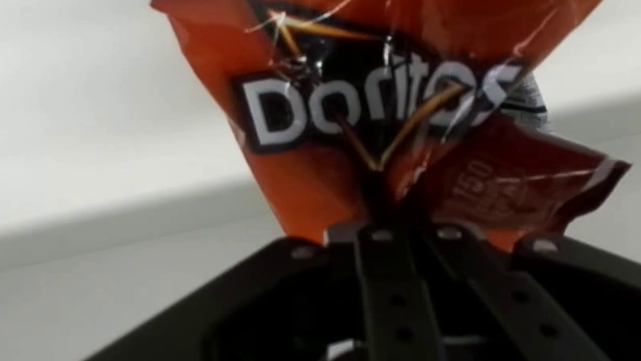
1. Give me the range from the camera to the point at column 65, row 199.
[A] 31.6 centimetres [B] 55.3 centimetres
A
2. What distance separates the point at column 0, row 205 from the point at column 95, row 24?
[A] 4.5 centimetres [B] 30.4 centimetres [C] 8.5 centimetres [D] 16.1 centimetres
D
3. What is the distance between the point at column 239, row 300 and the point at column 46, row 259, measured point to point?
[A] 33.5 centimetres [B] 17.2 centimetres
A
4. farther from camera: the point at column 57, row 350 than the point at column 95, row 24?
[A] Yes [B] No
A
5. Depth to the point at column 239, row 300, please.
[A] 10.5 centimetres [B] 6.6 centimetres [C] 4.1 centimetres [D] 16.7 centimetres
A
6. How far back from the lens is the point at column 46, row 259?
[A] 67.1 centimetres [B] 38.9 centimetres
B
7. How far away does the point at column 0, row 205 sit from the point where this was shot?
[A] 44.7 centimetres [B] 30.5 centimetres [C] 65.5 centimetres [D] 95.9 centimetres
B
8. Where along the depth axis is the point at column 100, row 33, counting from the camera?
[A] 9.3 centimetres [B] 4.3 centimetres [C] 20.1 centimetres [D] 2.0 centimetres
C
